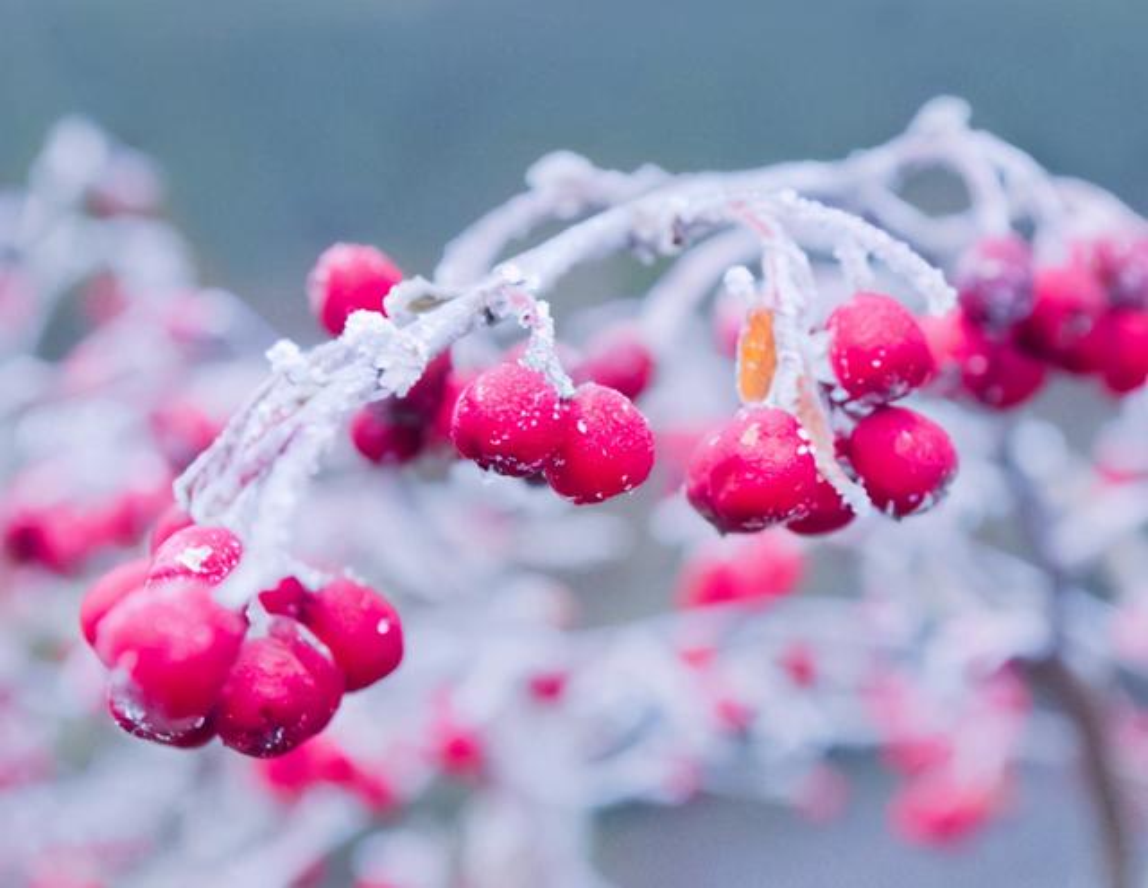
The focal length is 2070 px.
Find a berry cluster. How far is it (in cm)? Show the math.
Location: (232, 648)
Endpoints: (81, 626), (397, 666)
Size in the image = √((397 - 81)² + (666 - 626)²) = 319 px
Actual size ≈ 2.1 cm
Distance = focal length × actual size / size in the image = 2070 × 2.1 / 319 = 13.6 cm
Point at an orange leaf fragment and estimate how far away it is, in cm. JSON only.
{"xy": [756, 356], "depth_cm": 15.2}
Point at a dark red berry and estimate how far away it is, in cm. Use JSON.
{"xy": [277, 693], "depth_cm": 13.4}
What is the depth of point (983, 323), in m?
0.179
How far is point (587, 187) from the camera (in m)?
0.171
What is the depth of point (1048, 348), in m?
0.183
